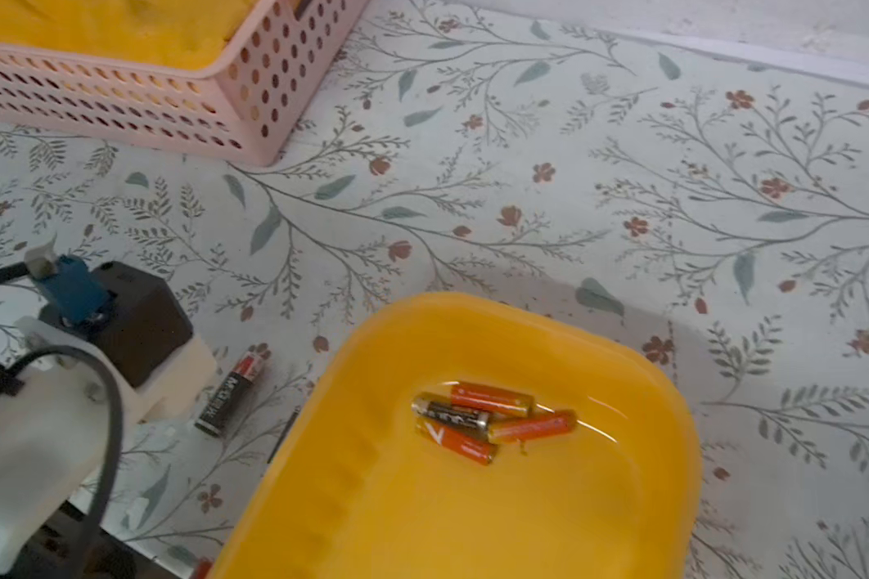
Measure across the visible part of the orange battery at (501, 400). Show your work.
True size ≈ 4.5 cm
Edges: (451, 391), (533, 407)
Size in the image = √((533 − 451)² + (407 − 391)²) = 84 px
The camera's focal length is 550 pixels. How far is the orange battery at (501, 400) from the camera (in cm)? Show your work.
Distance = focal length × true size / size in the image = 550 × 4.5 / 84 = 29.5 cm
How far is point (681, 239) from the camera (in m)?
0.339
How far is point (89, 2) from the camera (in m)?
0.362
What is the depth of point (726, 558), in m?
0.256
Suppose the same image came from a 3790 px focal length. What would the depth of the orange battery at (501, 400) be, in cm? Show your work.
Distance = focal length × true size / size in the image = 3790 × 4.5 / 84 = 203.0 cm
